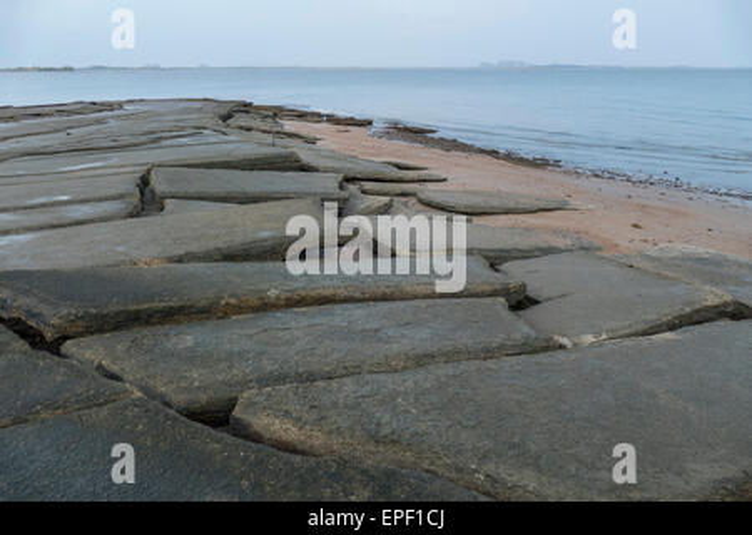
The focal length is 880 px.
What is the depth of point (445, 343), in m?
3.728
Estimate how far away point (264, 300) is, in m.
4.032
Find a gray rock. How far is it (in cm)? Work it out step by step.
Location: (299, 348)
Endpoints: (69, 355), (547, 338)
Size in pixels = √((547 - 69)² + (355 - 338)²) = 478 px
Physical size ≈ 200.0 cm
Distance from the camera = focal length × physical size / size in pixels = 880 × 200.0 / 478 = 368.2 cm
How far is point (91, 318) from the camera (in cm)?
373.8
